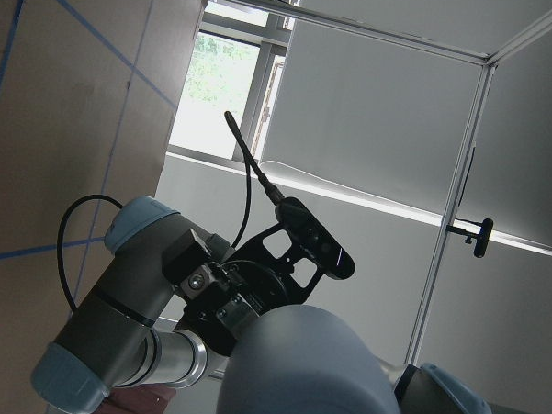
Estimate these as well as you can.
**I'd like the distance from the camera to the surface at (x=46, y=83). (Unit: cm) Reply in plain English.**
The camera is separated from the surface at (x=46, y=83) by 65.5 cm.

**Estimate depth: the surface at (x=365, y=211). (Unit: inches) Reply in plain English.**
The range from the camera to the surface at (x=365, y=211) is 96.6 in.

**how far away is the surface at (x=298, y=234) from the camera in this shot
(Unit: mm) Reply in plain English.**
The surface at (x=298, y=234) lies at roughly 374 mm from the camera.

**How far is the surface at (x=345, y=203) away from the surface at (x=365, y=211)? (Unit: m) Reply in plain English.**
The Euclidean distance from the surface at (x=345, y=203) to the surface at (x=365, y=211) measures 0.121 m.

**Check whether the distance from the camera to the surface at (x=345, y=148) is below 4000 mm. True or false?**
True

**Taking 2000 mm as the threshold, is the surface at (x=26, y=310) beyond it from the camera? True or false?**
False

